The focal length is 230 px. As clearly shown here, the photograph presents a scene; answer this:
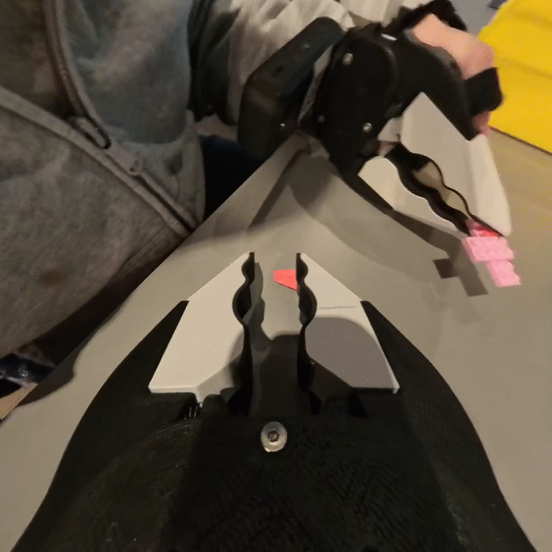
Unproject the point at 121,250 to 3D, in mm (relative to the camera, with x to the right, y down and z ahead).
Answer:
(-94, -15, 141)

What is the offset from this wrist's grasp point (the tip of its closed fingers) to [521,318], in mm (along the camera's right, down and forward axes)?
(172, 44, 9)

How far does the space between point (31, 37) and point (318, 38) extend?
0.138 meters

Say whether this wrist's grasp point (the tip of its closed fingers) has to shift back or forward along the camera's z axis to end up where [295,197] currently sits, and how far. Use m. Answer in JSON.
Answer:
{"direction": "forward", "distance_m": 0.041}

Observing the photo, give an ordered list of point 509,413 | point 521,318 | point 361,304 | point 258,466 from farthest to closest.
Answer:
point 521,318 > point 509,413 > point 361,304 > point 258,466

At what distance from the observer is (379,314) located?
0.289ft

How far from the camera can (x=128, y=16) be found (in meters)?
0.112

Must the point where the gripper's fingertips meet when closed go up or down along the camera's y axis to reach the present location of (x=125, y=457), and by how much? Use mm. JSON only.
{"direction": "down", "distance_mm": 51}

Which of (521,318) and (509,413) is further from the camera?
(521,318)

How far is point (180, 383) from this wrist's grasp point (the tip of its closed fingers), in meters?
0.102

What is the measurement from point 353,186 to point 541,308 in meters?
0.163

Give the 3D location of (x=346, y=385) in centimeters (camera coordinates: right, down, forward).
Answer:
(2.0, 3.0, 6.4)

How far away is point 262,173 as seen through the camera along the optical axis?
20.3 cm

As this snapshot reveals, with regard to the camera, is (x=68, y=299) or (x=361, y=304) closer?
(x=361, y=304)

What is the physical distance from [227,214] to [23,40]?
118 mm

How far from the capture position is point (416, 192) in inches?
6.56

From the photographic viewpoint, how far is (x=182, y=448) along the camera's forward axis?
0.159ft

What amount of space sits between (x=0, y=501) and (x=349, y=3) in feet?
10.726

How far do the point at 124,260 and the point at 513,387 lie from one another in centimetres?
25.6

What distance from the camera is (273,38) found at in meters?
0.183

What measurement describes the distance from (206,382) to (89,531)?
0.104ft

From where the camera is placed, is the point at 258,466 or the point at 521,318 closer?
the point at 258,466

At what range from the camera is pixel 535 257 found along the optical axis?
18.3 centimetres

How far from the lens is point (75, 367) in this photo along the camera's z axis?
133 mm

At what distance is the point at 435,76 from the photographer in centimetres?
12.6

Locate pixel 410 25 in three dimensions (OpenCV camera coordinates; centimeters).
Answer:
(8.6, -16.1, 14.9)

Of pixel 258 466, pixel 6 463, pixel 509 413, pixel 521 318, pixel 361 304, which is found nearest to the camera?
pixel 258 466
